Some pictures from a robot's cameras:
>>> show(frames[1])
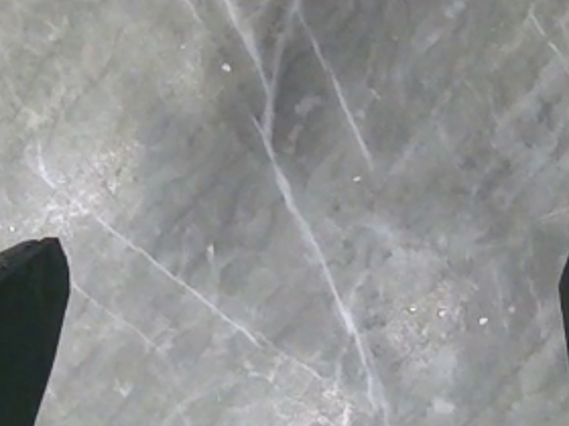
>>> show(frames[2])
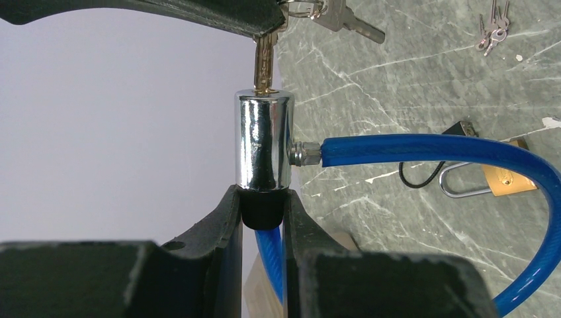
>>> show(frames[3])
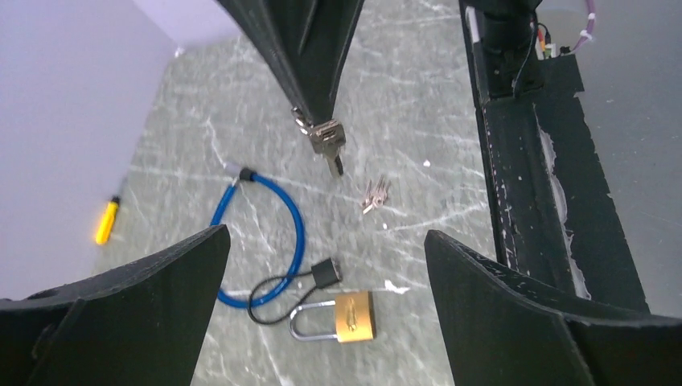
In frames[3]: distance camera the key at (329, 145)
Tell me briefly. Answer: The key at (329, 145) sits about 185 mm away.
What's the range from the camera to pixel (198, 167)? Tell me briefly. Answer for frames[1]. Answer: About 299 mm.
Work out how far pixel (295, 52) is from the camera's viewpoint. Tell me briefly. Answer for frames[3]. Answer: Maybe 167 mm.
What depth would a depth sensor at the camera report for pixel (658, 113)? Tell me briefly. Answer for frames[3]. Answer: The depth is 401 mm.
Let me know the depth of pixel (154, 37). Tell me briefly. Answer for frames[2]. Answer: The depth is 751 mm.
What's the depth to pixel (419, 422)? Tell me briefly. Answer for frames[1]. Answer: I'd estimate 317 mm.
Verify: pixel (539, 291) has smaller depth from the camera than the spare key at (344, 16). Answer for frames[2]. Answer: no
